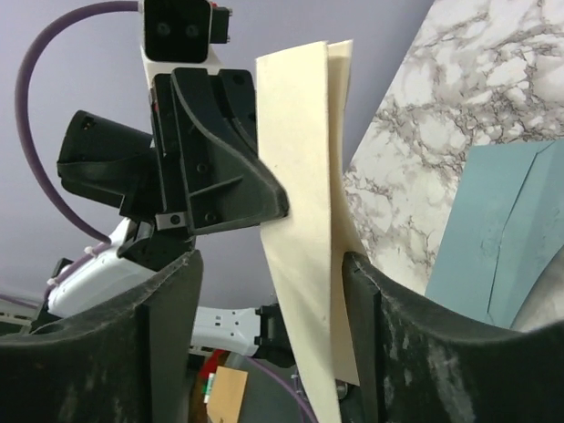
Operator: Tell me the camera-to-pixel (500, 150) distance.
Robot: ~44.6 cm
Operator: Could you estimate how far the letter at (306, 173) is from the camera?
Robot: ~13.8 cm
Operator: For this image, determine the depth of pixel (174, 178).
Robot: ~22.8 cm
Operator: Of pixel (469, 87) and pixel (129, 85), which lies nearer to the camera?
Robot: Pixel (469, 87)
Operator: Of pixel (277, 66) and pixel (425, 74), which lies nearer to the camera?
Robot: Pixel (277, 66)
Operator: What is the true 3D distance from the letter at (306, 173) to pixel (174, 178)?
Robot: ~11.9 cm
